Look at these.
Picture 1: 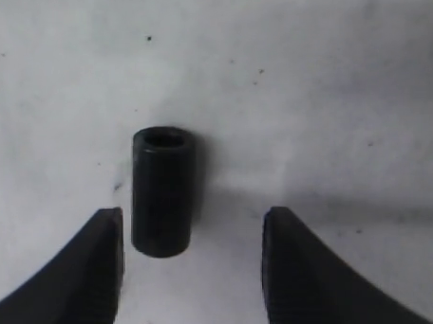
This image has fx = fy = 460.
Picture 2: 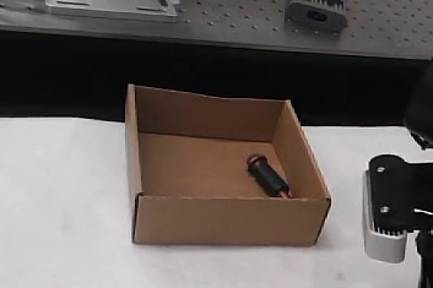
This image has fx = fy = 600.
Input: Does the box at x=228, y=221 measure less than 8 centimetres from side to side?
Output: Nope.
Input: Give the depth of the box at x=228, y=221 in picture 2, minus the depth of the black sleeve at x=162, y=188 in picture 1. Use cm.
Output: 33.7 centimetres.
